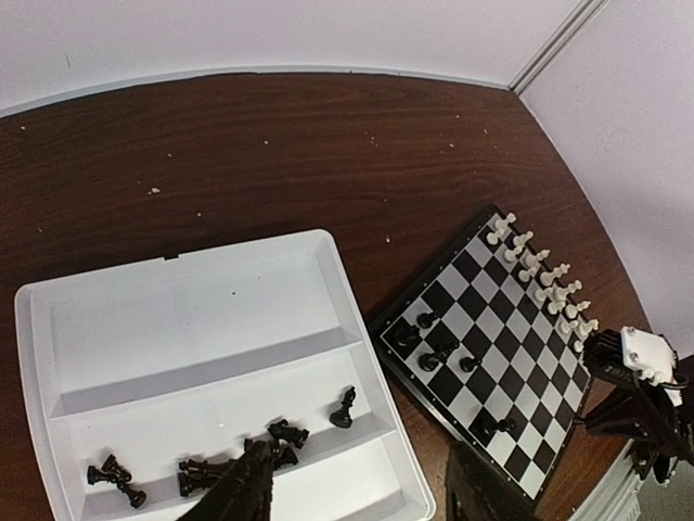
(1) quick check: the small black-and-white checkered board at <531, 380> left or right of the tool tip
Solution: right
(2) How far is the white partitioned plastic tray at <157, 363> from where the fingertips are?
Solution: Around 9.2 in, I'd say.
